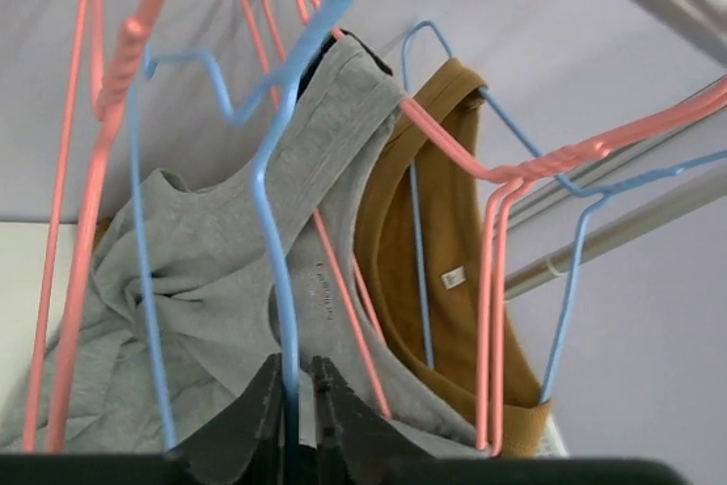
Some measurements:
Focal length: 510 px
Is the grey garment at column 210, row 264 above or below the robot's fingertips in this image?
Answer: Above.
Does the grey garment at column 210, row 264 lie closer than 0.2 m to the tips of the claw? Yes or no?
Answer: No.
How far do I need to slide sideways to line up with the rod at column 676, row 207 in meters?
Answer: Right by 0.261 m.
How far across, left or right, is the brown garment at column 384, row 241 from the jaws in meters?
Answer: Right by 0.061 m.
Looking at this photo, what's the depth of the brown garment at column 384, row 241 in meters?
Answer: Approximately 0.413 m.
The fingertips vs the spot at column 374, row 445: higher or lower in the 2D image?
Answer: Higher.
